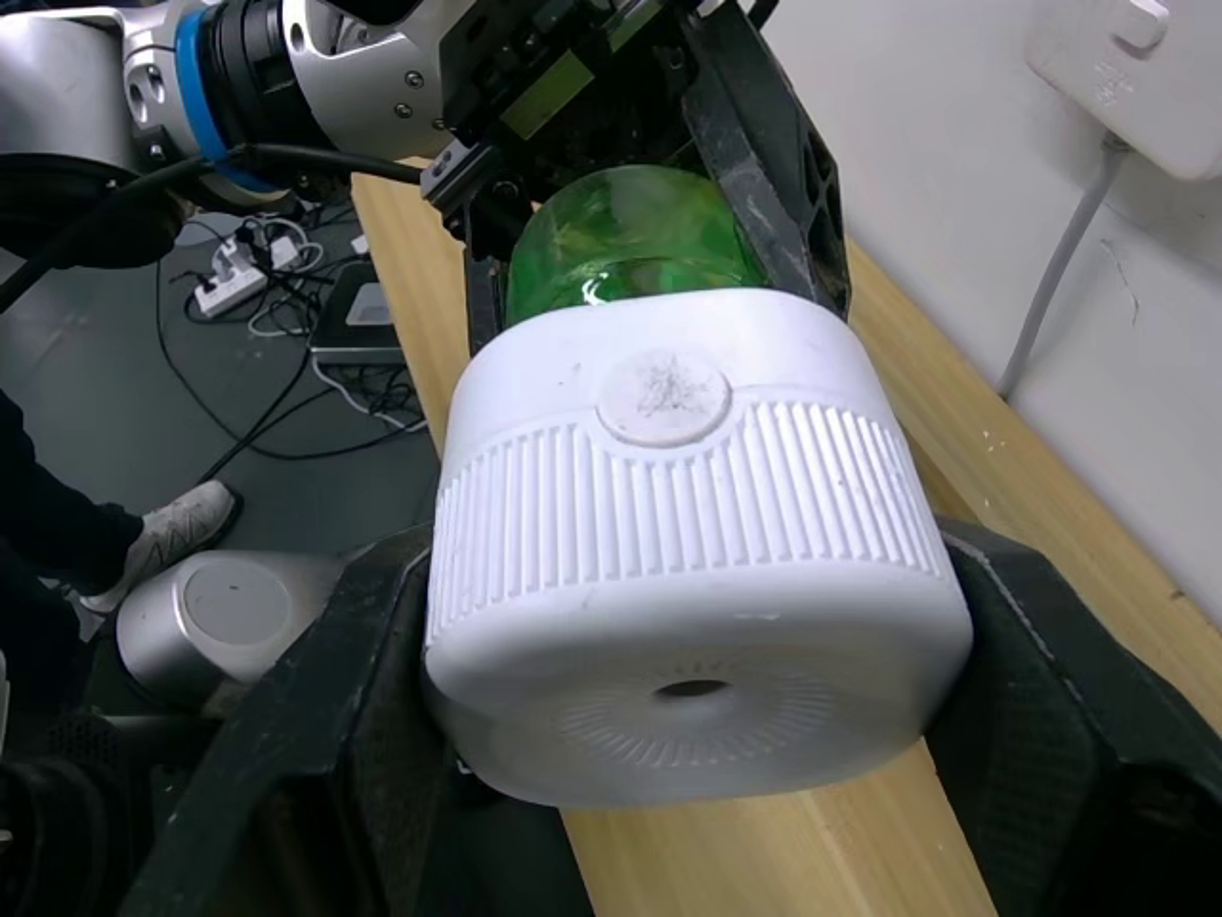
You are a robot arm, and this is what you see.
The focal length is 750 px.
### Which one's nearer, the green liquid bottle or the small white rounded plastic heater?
small white rounded plastic heater

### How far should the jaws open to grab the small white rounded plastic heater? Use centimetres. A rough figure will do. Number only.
5

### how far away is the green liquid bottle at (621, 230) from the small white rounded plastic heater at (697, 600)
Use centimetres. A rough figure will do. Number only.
6

